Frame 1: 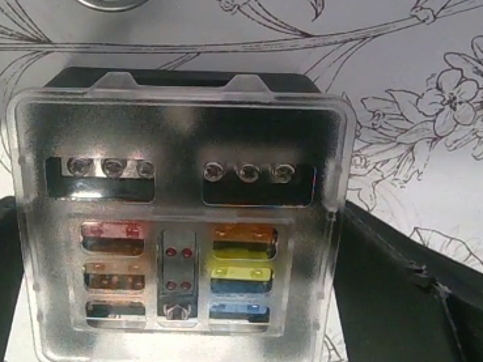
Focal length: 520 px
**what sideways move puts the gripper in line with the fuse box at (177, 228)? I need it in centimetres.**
0.4 centimeters to the right

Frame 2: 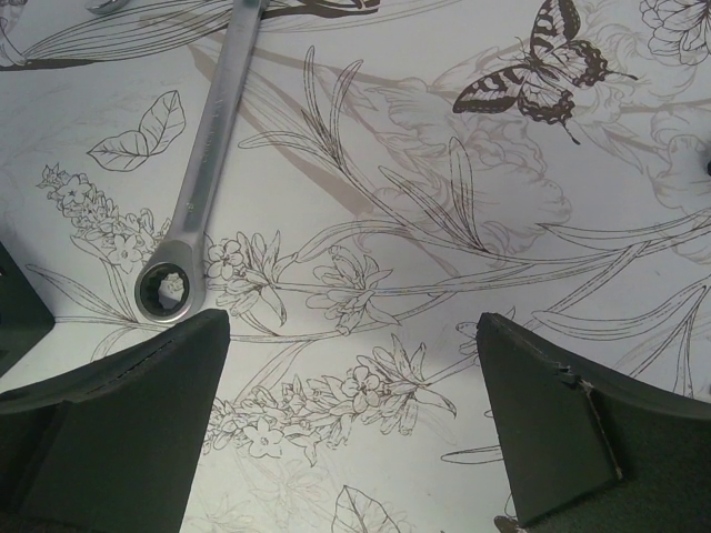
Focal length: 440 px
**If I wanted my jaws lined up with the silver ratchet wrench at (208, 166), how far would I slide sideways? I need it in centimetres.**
7.9 centimeters to the left

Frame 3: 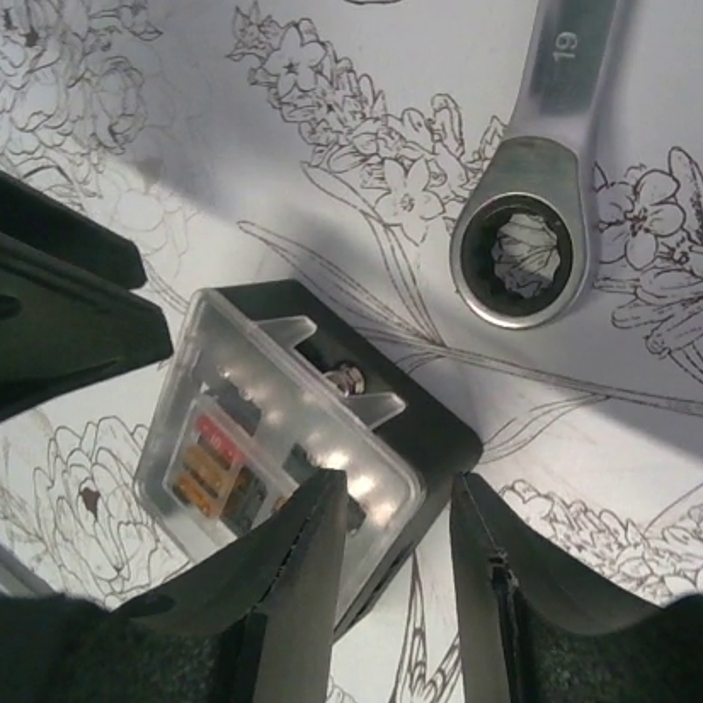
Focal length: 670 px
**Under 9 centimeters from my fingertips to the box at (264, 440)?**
Yes

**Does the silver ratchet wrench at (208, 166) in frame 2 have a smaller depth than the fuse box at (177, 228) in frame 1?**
No

